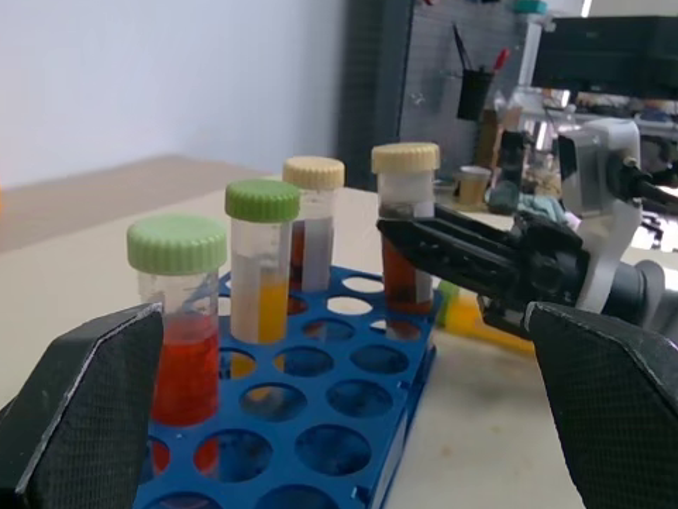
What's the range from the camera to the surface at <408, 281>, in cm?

Around 30.7 cm

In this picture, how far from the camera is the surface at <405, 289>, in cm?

Around 30.9 cm

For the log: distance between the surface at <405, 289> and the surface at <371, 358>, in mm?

Around 53 mm

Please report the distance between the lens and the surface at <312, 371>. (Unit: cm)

Around 26.2 cm

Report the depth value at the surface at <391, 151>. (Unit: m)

Around 0.291 m

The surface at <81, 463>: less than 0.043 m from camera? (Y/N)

N

